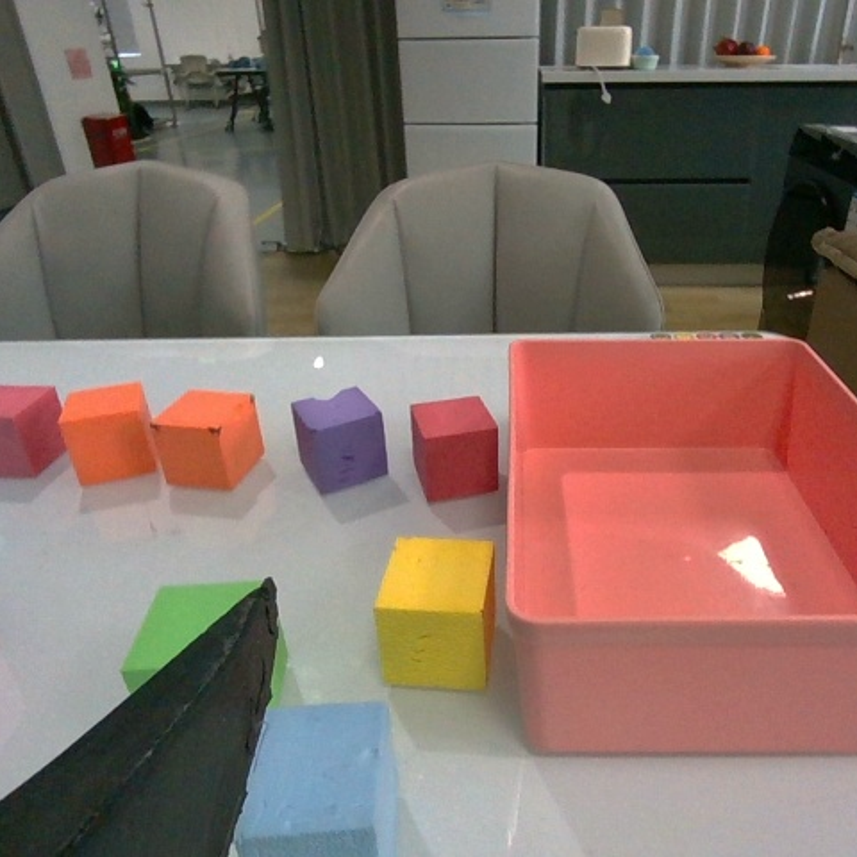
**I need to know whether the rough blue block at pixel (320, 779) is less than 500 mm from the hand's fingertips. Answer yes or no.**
Yes

